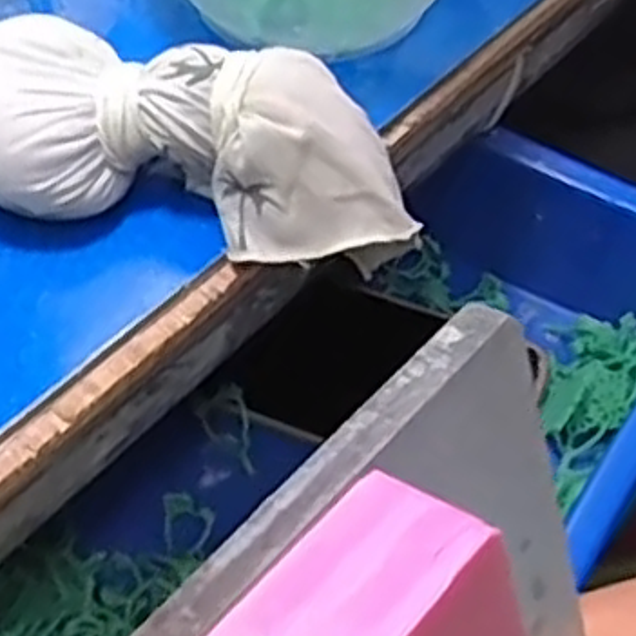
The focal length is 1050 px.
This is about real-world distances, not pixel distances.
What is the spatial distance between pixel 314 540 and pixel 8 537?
0.195 metres

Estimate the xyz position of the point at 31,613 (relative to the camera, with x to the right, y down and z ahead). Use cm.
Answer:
(-10.4, 10.6, 38.4)

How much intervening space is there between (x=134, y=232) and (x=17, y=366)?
57 millimetres

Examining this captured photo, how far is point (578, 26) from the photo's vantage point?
0.441 meters

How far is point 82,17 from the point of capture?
385 mm

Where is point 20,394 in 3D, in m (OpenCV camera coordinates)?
(-0.083, 0.021, 0.291)

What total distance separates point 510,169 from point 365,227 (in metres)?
0.141

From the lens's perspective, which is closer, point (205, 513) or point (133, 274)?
point (133, 274)

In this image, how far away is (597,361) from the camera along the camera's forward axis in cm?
43.7

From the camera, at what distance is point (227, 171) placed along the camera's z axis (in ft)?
1.004

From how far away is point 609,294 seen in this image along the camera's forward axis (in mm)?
453

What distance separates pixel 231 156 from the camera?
0.303 metres

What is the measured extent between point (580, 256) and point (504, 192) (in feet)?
0.134

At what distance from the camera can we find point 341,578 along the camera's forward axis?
131mm

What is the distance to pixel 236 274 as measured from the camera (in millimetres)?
321

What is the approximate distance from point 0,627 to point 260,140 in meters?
0.204

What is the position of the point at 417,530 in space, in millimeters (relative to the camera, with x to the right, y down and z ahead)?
(12, 26, 134)

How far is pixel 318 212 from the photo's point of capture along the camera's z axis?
0.313 m

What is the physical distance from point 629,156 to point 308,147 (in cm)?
93.1
